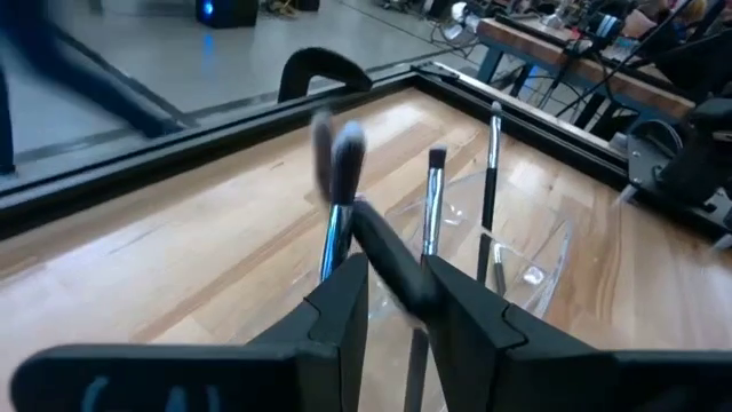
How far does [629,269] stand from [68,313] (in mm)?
401

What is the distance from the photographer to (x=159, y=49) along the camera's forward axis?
7.430 ft

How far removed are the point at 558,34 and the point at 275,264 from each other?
1.611 meters

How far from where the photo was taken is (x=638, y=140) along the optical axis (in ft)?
1.836

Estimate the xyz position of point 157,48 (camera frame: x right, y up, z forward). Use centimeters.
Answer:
(-130.8, 99.3, 226.9)

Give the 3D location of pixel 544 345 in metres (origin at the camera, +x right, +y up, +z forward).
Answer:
(0.028, -0.022, 0.059)

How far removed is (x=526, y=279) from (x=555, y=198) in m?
0.159

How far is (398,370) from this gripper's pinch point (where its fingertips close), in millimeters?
102

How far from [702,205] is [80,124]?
192.7 centimetres

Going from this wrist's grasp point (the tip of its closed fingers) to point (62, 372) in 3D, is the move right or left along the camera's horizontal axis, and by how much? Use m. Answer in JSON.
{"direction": "left", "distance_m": 0.039}

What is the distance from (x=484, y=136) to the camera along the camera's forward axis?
0.470m

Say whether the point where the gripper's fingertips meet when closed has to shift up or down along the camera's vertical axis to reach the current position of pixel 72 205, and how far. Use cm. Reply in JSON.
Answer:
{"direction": "up", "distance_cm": 2.1}

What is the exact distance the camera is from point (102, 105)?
64.51 inches

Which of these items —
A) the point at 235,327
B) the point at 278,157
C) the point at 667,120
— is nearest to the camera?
the point at 235,327

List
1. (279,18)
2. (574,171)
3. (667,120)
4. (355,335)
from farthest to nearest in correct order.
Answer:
(279,18) → (667,120) → (574,171) → (355,335)

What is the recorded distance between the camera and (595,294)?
0.284m

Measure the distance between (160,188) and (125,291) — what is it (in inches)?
3.30

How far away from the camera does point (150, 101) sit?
5.825ft

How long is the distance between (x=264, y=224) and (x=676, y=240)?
427mm

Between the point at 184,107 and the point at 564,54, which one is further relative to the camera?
the point at 184,107

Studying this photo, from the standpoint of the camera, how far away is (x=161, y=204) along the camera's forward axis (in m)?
0.233

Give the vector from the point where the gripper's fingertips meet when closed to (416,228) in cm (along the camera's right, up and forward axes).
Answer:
(2.7, 0.4, 17.8)

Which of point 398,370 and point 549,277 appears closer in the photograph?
point 398,370

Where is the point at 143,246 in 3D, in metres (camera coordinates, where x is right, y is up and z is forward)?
(-0.125, -0.021, 0.205)

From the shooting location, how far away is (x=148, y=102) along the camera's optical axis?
1.769 metres

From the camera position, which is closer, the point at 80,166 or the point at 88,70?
the point at 80,166

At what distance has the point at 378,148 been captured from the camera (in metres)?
0.368
